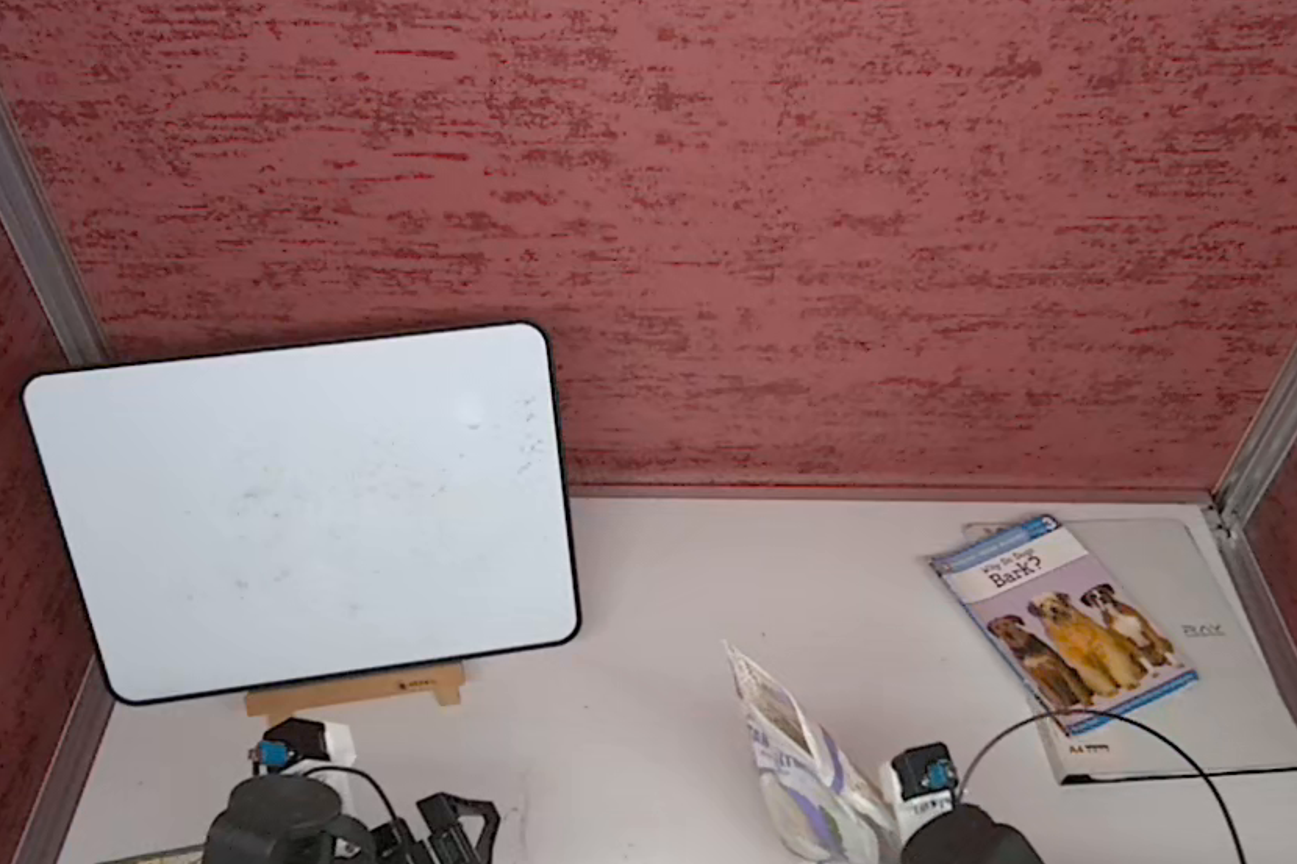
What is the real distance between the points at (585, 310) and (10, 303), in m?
0.510
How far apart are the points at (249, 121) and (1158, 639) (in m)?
0.941
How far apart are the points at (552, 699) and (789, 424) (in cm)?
39.6
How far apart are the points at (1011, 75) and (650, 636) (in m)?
0.575
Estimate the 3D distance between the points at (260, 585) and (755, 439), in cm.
53.8
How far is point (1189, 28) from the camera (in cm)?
88.6
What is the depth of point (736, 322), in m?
1.102
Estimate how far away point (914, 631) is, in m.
1.113
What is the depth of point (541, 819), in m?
0.981
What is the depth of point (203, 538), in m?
0.938
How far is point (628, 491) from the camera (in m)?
1.276
